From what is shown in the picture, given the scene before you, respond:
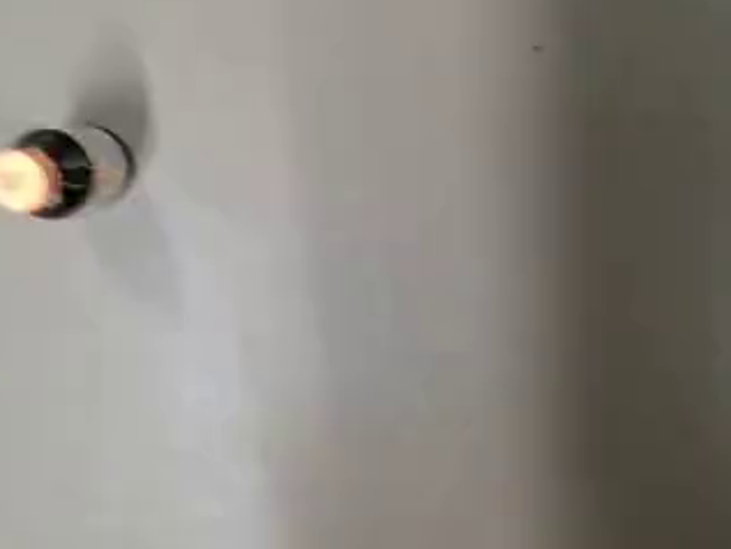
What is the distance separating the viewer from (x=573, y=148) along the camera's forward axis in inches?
19.36

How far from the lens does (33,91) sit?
1.667 feet

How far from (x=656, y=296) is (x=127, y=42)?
324 millimetres

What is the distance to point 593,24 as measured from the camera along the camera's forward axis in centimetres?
47.9

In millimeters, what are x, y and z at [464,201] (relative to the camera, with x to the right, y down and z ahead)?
(55, -40, 501)

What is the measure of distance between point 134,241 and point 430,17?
0.678ft

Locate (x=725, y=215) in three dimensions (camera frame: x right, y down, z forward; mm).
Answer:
(199, -32, 492)

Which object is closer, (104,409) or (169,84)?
(169,84)

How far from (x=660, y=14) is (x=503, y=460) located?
26.2 cm

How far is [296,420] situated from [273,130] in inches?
6.68

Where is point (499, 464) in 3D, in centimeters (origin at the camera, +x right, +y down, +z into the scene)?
(8.0, 11.4, 52.8)

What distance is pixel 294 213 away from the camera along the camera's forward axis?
0.509 m

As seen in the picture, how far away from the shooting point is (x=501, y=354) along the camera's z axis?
516 millimetres

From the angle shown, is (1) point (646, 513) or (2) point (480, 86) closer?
(2) point (480, 86)

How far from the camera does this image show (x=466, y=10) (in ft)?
1.584

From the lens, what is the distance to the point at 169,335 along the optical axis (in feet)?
1.734

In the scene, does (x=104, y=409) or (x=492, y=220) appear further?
(x=104, y=409)

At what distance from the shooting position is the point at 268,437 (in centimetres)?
53.6

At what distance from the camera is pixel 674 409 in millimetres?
514

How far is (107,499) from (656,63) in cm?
41.0

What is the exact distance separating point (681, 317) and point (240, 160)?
0.263 meters
